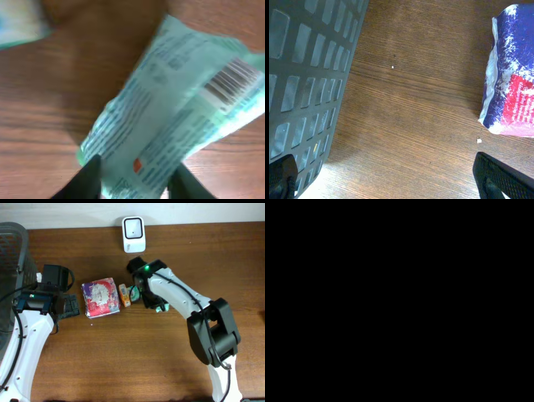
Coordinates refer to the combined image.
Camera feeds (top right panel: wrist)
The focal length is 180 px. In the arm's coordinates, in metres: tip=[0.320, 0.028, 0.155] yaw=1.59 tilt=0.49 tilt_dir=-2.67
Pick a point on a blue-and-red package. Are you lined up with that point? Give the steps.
Blue-and-red package: at (527, 72)
Going straight down, the gripper lands at: (412, 121)
Gap right in the picture ≈ 0.114 m
Gap up in the picture ≈ 0.060 m
Picture right, in the arm's axes = (cos(yaw), sin(yaw)) = (cos(1.59), sin(1.59)) = (-0.019, 1.000)
Picture up, in the arm's axes = (-sin(yaw), cos(yaw)) = (-1.000, -0.019)
Move = gap right * picture right + gap up * picture up = 0.114 * (-0.019, 1.000) + 0.060 * (-1.000, -0.019) = (-0.062, 0.113) m
New position = tip + move = (0.320, 0.028) + (-0.062, 0.113) = (0.258, 0.141) m
Distance to move = sqrt((-0.062)^2 + 0.113^2) = 0.129 m
Lined up (within 0.02 m)? 0.129 >= 0.02, so no
